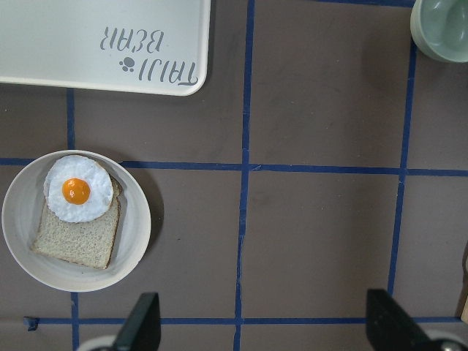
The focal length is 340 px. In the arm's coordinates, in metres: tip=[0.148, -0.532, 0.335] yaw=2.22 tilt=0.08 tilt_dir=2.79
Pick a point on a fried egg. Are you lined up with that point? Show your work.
Fried egg: at (78, 191)
Going straight down, the gripper lands at: (229, 199)
Gap right in the picture ≈ -0.201 m
Gap up in the picture ≈ 0.021 m
Picture right, in the arm's axes = (cos(yaw), sin(yaw)) = (cos(2.22), sin(2.22)) = (-0.605, 0.797)
Picture up, in the arm's axes = (-sin(yaw), cos(yaw)) = (-0.797, -0.605)
Move = gap right × picture right + gap up × picture up = -0.201 × (-0.605, 0.797) + 0.021 × (-0.797, -0.605) = (0.105, -0.173) m
Target = tip + move = (0.148, -0.532) + (0.105, -0.173) = (0.253, -0.705) m
Distance to move = √(0.105² + (-0.173)²) = 0.202 m
Lined up (within 0.02 m)? 0.202 ≥ 0.02, so no
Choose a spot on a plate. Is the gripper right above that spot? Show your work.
Plate: at (23, 202)
Going straight down, the gripper lands at: (229, 199)
Gap right in the picture ≈ -0.284 m
Gap up in the picture ≈ 0.006 m
Picture right, in the arm's axes = (cos(yaw), sin(yaw)) = (cos(2.22), sin(2.22)) = (-0.605, 0.797)
Picture up, in the arm's axes = (-sin(yaw), cos(yaw)) = (-0.797, -0.605)
Move = gap right × picture right + gap up × picture up = -0.284 × (-0.605, 0.797) + 0.006 × (-0.797, -0.605) = (0.167, -0.230) m
Target = tip + move = (0.148, -0.532) + (0.167, -0.230) = (0.315, -0.762) m
Distance to move = √(0.167² + (-0.230)²) = 0.284 m
Lined up (within 0.02 m)? 0.284 ≥ 0.02, so no
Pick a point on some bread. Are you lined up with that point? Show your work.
Bread: at (85, 243)
Going straight down, the gripper lands at: (229, 199)
Gap right in the picture ≈ -0.203 m
Gap up in the picture ≈ -0.053 m
Picture right, in the arm's axes = (cos(yaw), sin(yaw)) = (cos(2.22), sin(2.22)) = (-0.605, 0.797)
Picture up, in the arm's axes = (-sin(yaw), cos(yaw)) = (-0.797, -0.605)
Move = gap right × picture right + gap up × picture up = -0.203 × (-0.605, 0.797) + (-0.053) × (-0.797, -0.605) = (0.165, -0.130) m
Target = tip + move = (0.148, -0.532) + (0.165, -0.130) = (0.313, -0.662) m
Distance to move = √(0.165² + (-0.130)²) = 0.210 m
Lined up (within 0.02 m)? 0.210 ≥ 0.02, so no
